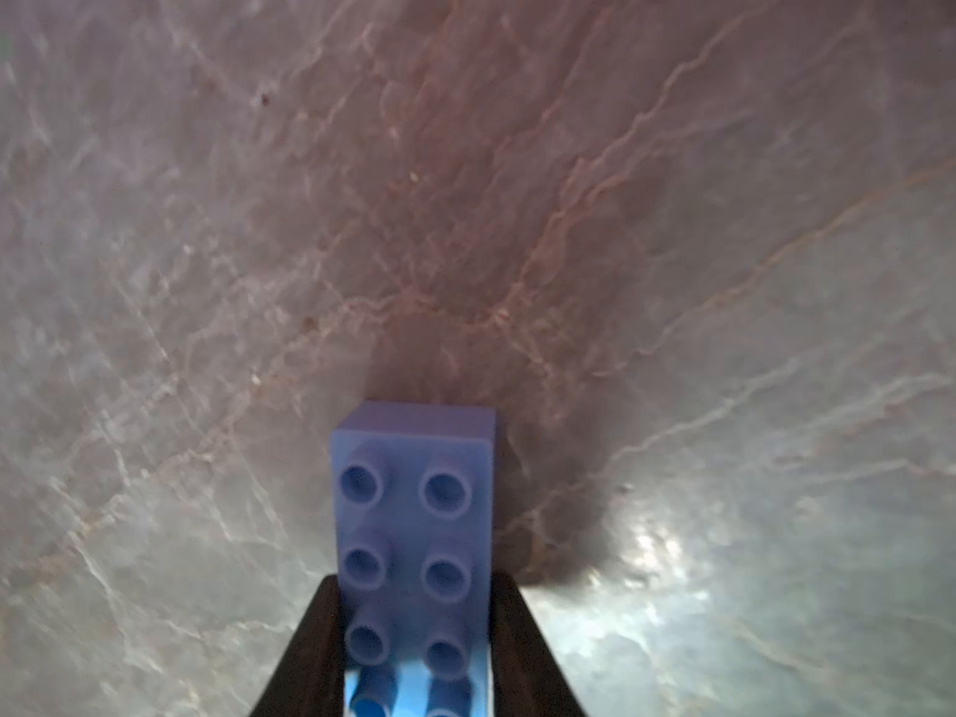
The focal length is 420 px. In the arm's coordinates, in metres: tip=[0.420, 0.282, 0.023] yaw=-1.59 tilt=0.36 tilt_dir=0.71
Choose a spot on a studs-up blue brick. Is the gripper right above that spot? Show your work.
Studs-up blue brick: at (411, 455)
Spot straight below the gripper: (421, 601)
Error right in the picture ≈ 0.000 m
Error up in the picture ≈ 0.036 m
Picture right, in the arm's axes = (cos(yaw), sin(yaw)) = (cos(-1.59), sin(-1.59)) = (-0.019, -1.000)
Picture up, in the arm's axes = (-sin(yaw), cos(yaw)) = (1.000, -0.019)
Move = error right · picture right + error up · picture up = 0.000 · (-0.019, -1.000) + 0.036 · (1.000, -0.019) = (0.036, -0.001) m
New position = tip + move = (0.420, 0.282) + (0.036, -0.001) = (0.456, 0.281) m
Distance to move = √(0.036² + (-0.001)²) = 0.036 m
Lined up (within 0.02 m)? 0.036 ≥ 0.02, so no
